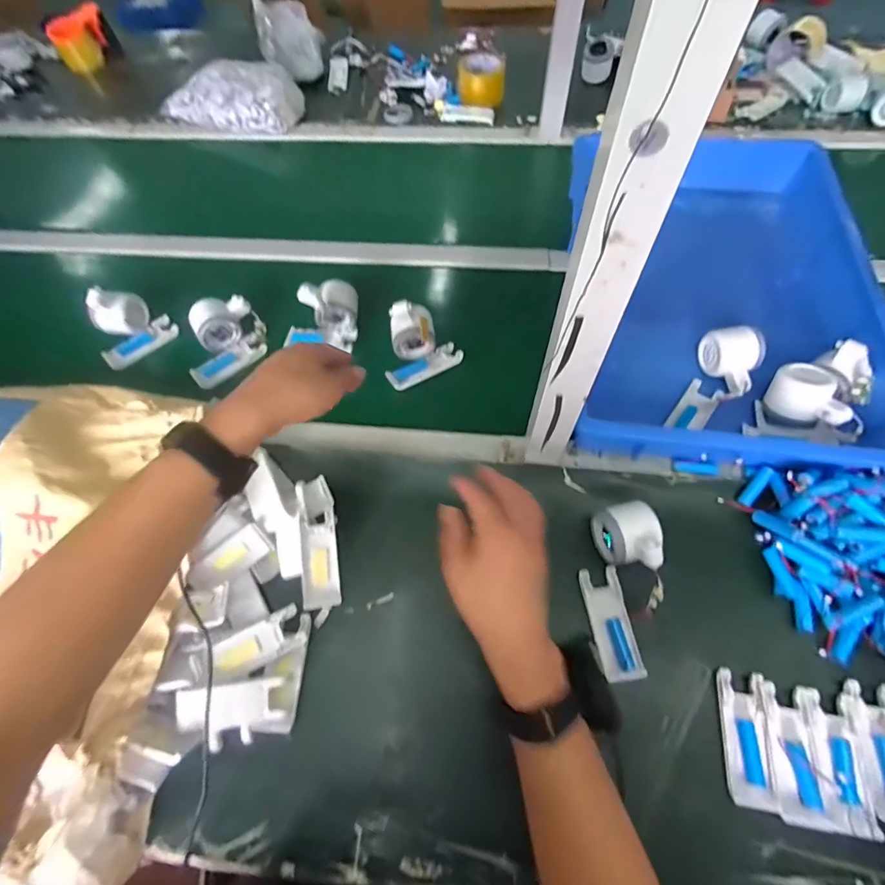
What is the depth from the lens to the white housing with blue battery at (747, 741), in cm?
41.6
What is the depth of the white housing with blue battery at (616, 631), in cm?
46.5
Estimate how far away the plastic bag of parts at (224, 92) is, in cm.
93.6
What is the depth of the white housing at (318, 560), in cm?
51.1
